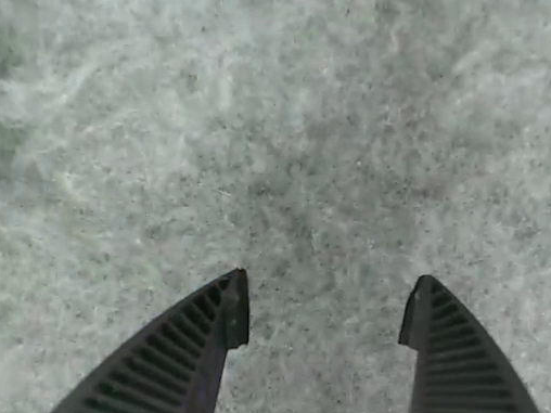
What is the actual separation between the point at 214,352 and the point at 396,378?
0.224ft

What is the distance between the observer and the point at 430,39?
0.144 m

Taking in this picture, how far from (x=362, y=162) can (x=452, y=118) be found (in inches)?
1.18

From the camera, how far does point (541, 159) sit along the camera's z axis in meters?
0.147

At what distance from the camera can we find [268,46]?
0.142m

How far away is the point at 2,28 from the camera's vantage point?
0.138 m

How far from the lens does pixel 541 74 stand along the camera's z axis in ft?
0.480

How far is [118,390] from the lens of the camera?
86mm

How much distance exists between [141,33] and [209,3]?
21mm

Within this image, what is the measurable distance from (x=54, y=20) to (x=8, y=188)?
0.160 feet

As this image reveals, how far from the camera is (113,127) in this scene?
0.462 ft

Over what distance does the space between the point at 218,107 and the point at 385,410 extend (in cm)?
10.3

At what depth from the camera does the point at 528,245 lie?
0.483ft

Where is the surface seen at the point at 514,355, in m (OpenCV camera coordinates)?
(0.073, 0.045, 0.148)

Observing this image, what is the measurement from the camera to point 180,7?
0.140m

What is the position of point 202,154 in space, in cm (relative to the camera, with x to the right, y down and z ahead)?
(-2.1, -1.5, 14.2)

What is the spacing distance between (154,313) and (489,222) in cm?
10.3

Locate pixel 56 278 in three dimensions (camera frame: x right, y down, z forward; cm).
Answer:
(-6.2, 2.0, 14.2)
